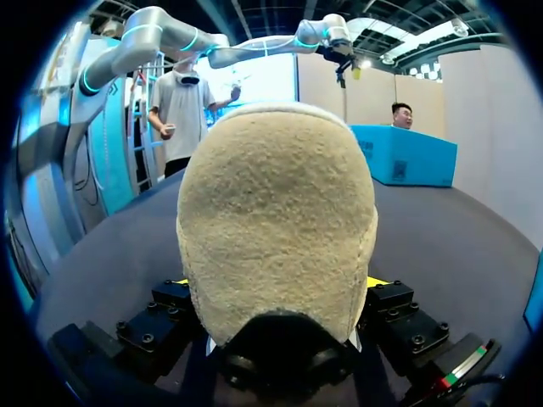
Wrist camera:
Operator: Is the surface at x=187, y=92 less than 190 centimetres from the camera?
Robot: Yes
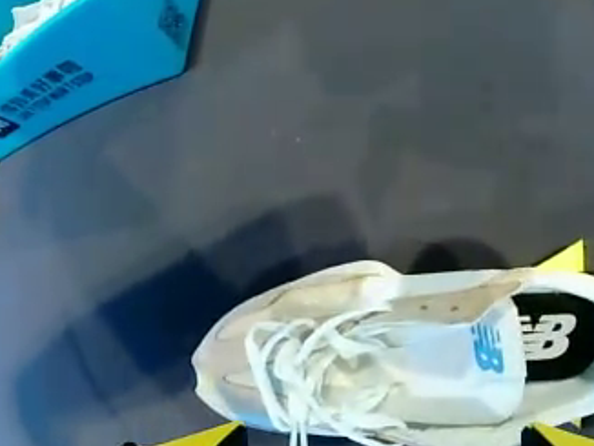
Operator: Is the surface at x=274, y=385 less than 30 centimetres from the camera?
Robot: Yes
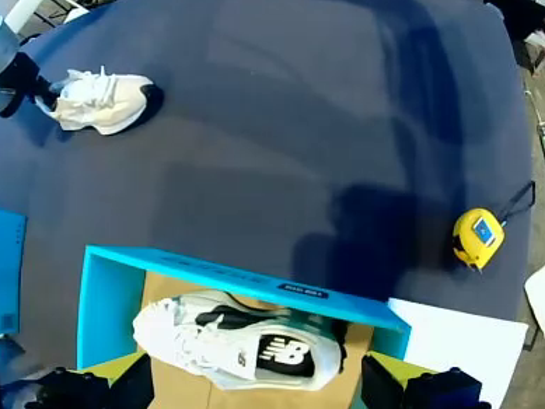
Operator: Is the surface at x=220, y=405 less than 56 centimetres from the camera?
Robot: Yes
